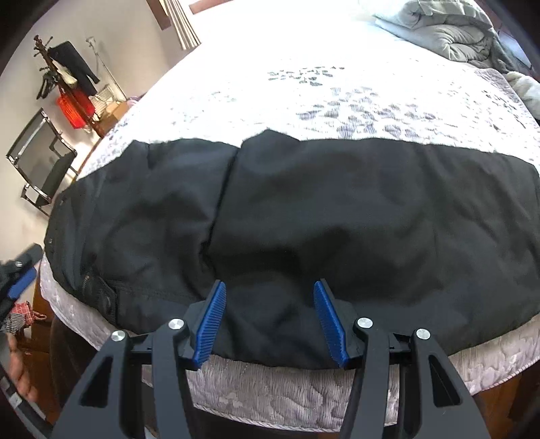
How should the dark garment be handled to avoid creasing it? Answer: Lift it gently and smooth it flat
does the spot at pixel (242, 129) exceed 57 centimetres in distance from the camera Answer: No.
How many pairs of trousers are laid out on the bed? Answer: One pair
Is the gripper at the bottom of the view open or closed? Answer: The gripper is open.
